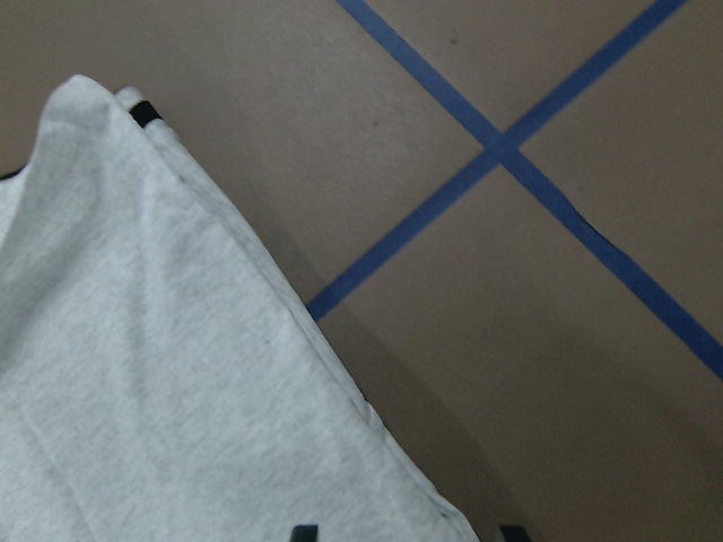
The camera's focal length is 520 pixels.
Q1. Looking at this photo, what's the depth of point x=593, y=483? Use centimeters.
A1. 21.1cm

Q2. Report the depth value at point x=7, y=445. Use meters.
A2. 0.269m

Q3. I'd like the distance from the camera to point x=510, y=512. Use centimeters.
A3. 21.5cm

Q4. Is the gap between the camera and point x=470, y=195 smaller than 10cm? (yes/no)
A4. no

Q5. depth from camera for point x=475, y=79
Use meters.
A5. 0.251m

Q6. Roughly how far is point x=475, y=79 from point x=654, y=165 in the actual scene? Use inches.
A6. 3.5in

